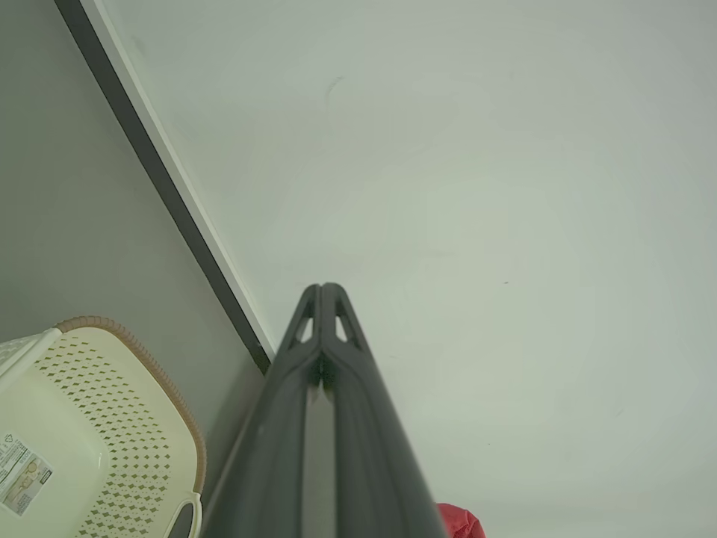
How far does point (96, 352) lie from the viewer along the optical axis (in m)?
0.401

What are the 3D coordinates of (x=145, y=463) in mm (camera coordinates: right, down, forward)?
(-277, 255, 452)

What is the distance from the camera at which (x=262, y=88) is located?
0.507 metres

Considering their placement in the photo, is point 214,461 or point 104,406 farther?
point 214,461

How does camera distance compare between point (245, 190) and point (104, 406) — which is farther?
point (245, 190)

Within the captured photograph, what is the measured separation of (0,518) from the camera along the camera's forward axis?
0.345m

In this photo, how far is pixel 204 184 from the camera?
2.041 ft

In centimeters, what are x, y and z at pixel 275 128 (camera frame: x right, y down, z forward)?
(-12.6, -21.6, 54.8)

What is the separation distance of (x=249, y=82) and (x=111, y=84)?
0.711ft

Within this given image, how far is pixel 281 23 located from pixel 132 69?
0.770 feet

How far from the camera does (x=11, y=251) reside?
38.6cm

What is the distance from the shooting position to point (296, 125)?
1.790 ft

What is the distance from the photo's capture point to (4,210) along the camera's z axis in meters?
0.383

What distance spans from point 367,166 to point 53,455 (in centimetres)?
58.2

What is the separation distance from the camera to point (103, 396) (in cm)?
44.4

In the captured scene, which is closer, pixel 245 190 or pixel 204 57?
pixel 204 57

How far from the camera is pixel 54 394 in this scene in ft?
1.390

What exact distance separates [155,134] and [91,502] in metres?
0.526

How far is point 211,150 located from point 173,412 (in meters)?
0.403

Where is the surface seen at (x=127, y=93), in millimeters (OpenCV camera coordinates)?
(-348, -267, 507)

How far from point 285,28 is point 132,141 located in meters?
0.310
